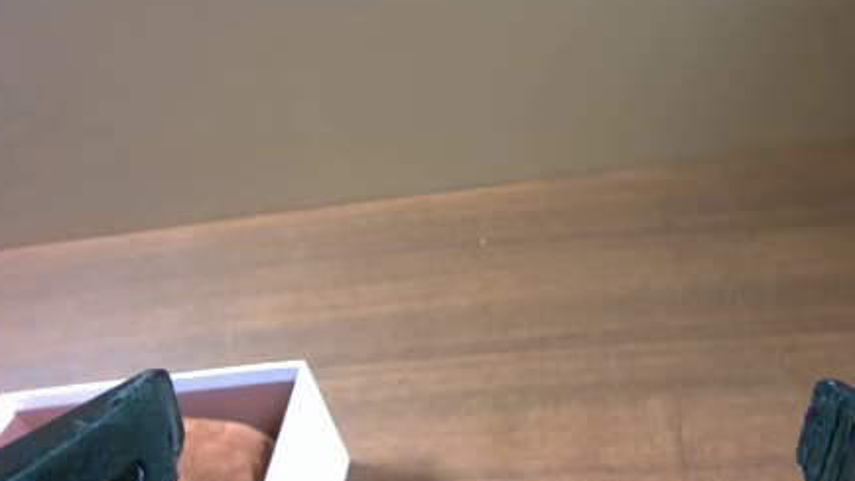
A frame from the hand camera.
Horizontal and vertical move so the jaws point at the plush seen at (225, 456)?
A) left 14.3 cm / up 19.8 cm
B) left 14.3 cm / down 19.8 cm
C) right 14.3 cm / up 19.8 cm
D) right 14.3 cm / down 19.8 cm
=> B
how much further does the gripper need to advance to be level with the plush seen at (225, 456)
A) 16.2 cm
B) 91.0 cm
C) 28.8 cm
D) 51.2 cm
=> A
